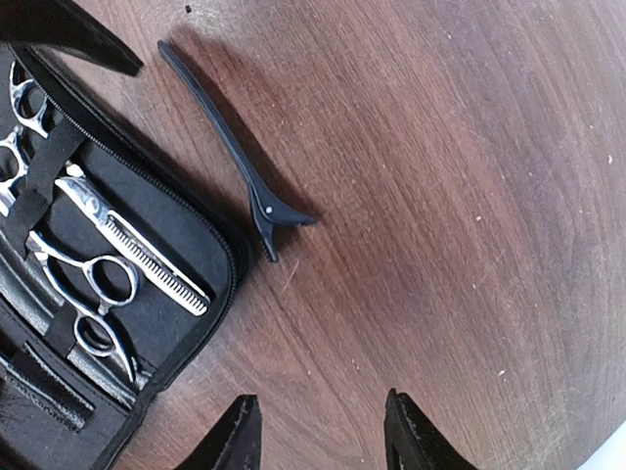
If the black pouch were moved slightly rightward in the frame, would it get farther from the thin black clip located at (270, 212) in the image?
Answer: no
Which side of the photo, bottom or top, should a crop start from so that the black pouch disappears before the scissors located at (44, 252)?
Answer: bottom
Compared with the right side of the image, does the left side show more or less of the black pouch?
Answer: more
With image rows numbered from the top starting at zero, is the row number of the thin black clip smaller than that of the black pouch?
Answer: yes
If the camera image were flipped horizontally, on which side of the thin black clip would the scissors appear, left or right?
Answer: right
If the robot grabbed at the view's centre and missed the scissors, which way should the next attempt move, right or left?
Answer: left
